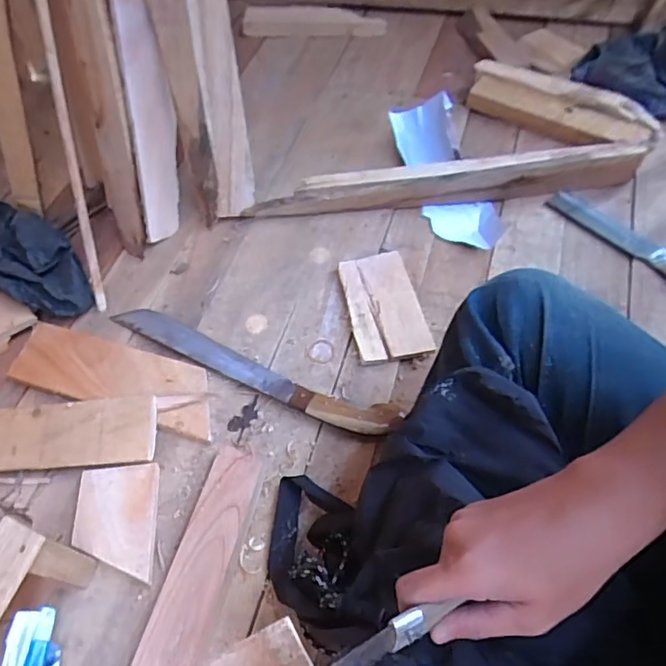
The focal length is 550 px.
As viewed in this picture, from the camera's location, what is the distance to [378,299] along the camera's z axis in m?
0.797

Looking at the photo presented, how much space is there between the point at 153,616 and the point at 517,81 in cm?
102.6

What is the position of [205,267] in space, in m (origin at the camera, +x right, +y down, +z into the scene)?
(-0.207, -0.102, 0.859)

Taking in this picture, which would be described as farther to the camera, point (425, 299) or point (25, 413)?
point (425, 299)

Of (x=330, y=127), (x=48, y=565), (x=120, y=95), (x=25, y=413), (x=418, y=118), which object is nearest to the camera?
(x=48, y=565)

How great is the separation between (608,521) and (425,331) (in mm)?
476

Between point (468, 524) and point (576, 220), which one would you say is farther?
point (576, 220)

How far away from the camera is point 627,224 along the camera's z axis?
35.33 inches

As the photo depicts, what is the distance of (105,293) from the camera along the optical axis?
802 millimetres

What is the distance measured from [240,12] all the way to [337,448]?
123.3cm

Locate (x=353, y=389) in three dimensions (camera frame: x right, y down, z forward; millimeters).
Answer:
(21, 77, 723)

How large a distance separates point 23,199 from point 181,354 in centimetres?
40.8

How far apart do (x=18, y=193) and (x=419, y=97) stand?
2.570 feet

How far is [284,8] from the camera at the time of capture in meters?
1.326

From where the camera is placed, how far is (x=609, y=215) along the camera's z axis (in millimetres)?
912

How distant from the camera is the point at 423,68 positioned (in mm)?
1216

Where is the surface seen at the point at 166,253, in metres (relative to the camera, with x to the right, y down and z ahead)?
(-0.275, -0.126, 0.868)

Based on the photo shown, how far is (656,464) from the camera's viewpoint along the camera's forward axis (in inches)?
13.09

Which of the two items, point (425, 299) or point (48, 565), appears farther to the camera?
point (425, 299)

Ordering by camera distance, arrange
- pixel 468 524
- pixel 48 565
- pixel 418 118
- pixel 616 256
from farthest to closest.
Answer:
1. pixel 418 118
2. pixel 616 256
3. pixel 48 565
4. pixel 468 524

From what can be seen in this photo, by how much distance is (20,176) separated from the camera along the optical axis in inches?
33.17

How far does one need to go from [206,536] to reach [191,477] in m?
0.089

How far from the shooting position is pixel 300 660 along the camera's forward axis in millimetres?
326
